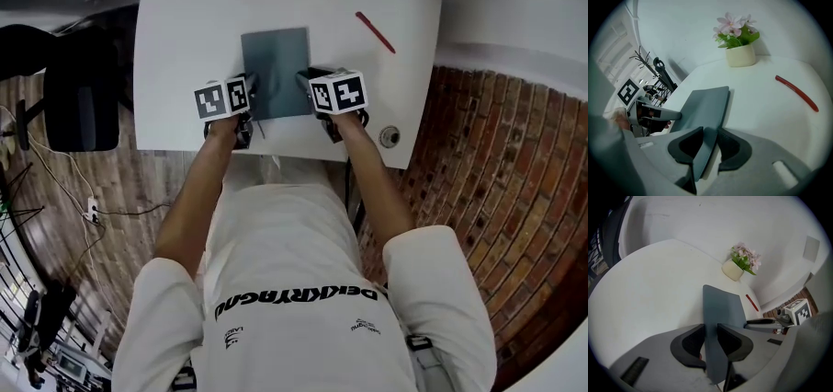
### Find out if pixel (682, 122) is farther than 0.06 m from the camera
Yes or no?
yes

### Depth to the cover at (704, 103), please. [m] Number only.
0.148

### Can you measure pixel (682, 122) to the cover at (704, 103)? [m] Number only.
0.089

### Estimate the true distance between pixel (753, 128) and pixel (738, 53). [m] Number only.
0.230

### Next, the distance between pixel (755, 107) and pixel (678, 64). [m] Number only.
0.956

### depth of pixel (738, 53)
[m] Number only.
0.166

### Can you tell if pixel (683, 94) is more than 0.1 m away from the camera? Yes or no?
yes

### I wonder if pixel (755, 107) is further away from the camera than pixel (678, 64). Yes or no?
no

